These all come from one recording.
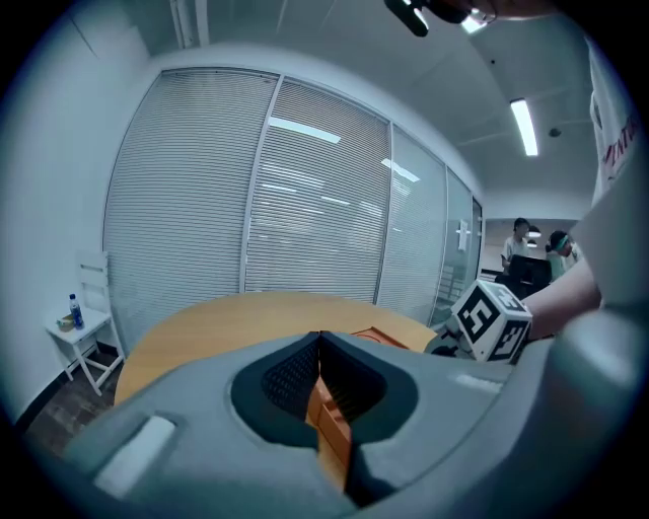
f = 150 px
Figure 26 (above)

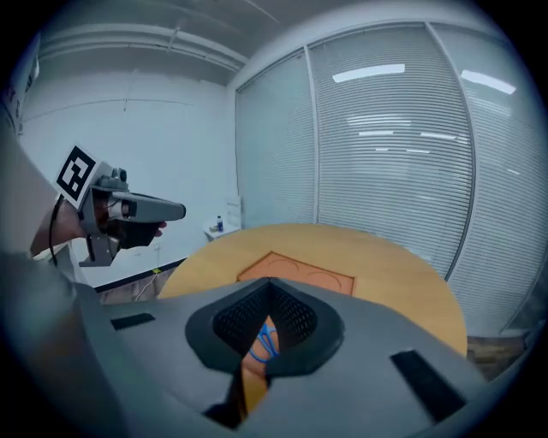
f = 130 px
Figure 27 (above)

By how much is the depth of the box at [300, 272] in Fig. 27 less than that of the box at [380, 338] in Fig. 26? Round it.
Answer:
7 cm.
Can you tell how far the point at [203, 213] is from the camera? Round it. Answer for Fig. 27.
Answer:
173 cm.
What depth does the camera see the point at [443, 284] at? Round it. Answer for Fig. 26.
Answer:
185 cm.
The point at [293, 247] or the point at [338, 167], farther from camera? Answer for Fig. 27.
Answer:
The point at [338, 167].
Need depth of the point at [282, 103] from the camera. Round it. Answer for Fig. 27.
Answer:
103 cm.
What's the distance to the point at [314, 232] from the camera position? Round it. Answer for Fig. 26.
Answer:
108 cm.
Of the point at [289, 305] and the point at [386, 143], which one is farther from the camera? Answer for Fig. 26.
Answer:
The point at [386, 143].
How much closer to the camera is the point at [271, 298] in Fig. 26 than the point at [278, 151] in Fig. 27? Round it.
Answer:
43 cm.
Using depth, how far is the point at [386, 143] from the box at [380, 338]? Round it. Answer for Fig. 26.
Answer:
167 cm.
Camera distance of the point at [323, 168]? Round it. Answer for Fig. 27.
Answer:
93 cm.
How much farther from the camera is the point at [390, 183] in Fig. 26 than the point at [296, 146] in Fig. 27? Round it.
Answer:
23 cm.
